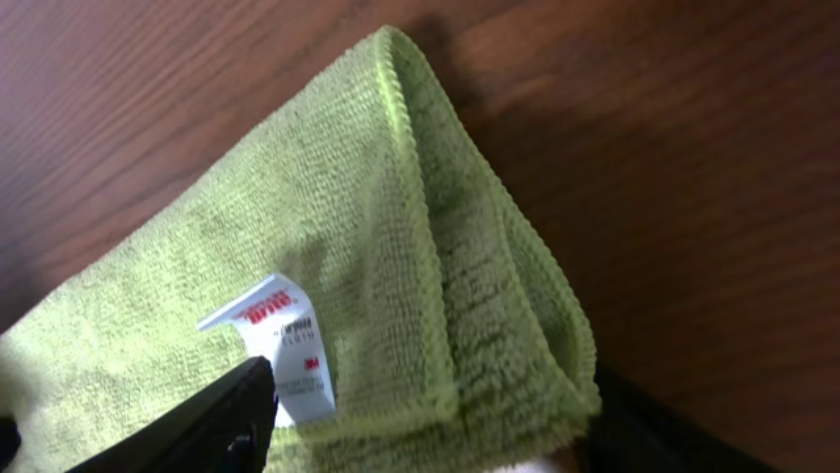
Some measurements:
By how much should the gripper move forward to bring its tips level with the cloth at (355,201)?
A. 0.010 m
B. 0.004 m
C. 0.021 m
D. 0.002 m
C. 0.021 m
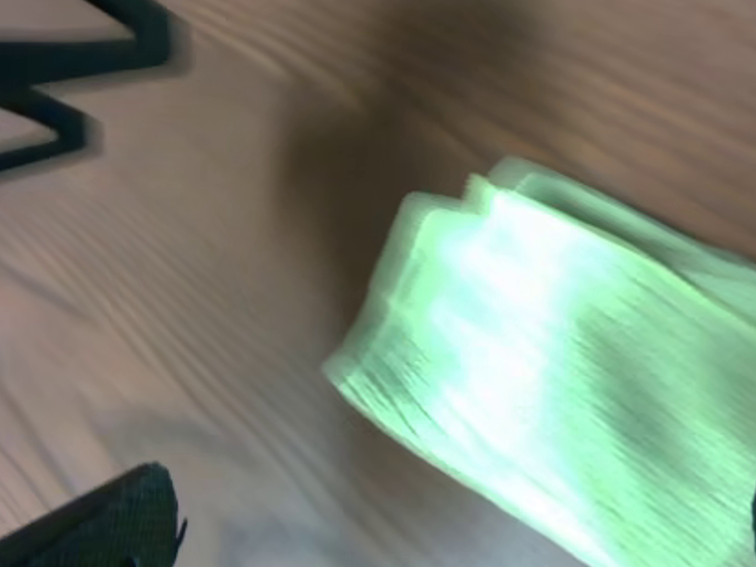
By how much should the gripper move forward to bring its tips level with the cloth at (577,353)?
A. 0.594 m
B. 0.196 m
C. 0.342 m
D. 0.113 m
D. 0.113 m
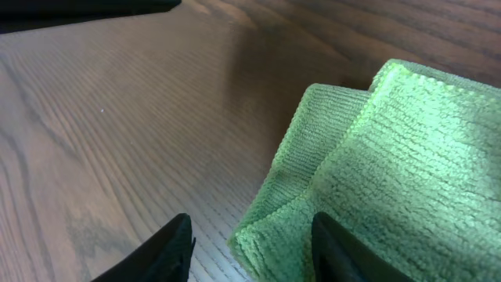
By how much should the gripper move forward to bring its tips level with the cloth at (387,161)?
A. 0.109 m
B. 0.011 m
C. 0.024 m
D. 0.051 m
B. 0.011 m
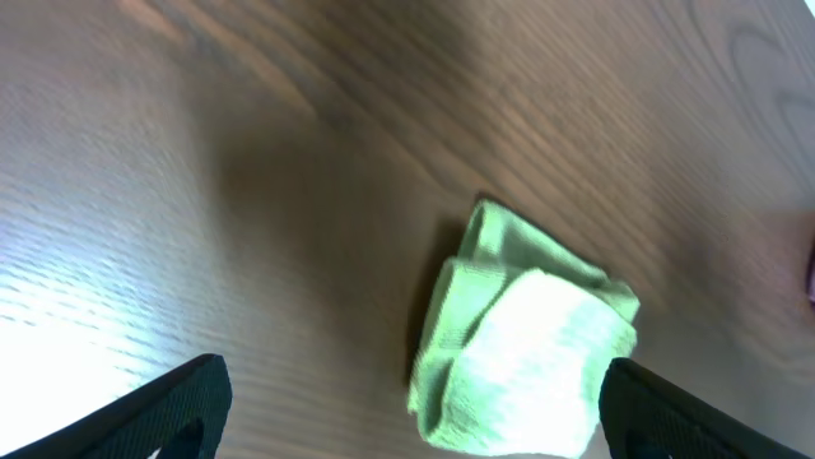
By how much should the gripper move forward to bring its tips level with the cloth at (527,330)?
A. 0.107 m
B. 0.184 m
A. 0.107 m
